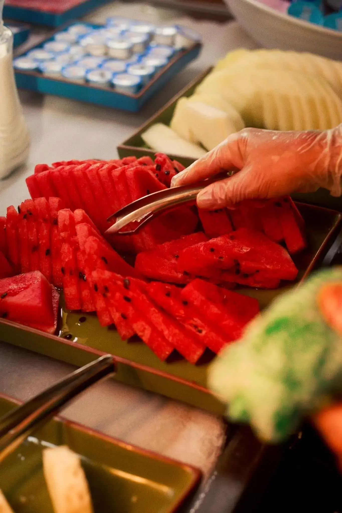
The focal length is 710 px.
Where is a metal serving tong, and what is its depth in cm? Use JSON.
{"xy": [157, 205], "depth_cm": 77.4}
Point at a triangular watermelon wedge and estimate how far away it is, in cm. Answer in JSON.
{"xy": [187, 315], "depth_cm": 70.5}
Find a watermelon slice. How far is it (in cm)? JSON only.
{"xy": [240, 256], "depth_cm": 76.2}
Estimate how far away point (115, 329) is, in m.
0.739
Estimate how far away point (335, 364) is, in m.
0.450
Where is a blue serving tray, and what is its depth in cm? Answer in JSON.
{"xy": [101, 92], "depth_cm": 112.2}
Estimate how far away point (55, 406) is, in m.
0.592
